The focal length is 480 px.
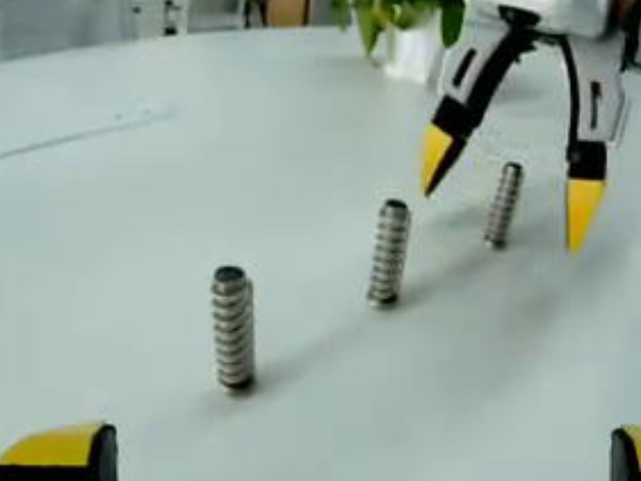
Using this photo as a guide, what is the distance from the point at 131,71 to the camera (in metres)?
0.694

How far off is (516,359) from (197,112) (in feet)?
1.400

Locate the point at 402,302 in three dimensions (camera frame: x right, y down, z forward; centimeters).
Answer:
(4.3, 3.3, 25.2)

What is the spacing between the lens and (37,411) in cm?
17.0

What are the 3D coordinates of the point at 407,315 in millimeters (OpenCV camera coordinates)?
(44, 39, 244)

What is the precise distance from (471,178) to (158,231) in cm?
26.1

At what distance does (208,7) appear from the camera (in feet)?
9.604

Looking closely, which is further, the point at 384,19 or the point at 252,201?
the point at 384,19

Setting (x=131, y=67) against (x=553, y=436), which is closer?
(x=553, y=436)

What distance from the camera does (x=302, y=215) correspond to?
0.328 metres

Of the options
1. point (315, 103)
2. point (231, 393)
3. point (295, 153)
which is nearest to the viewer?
point (231, 393)

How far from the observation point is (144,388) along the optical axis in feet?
0.622

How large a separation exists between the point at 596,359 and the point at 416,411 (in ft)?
0.349

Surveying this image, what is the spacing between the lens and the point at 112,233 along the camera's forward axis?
0.959 feet

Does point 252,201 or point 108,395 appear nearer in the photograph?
point 108,395

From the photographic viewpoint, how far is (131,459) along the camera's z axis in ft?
0.522

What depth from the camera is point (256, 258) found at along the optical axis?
0.280 metres

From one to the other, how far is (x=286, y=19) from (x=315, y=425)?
431.7cm

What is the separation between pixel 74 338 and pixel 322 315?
0.125 m

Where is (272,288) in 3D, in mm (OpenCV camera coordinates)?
(-26, 25, 257)

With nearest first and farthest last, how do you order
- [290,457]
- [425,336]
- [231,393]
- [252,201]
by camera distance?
[290,457] → [231,393] → [425,336] → [252,201]

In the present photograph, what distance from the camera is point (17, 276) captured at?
0.244m

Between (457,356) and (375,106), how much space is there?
0.421 m
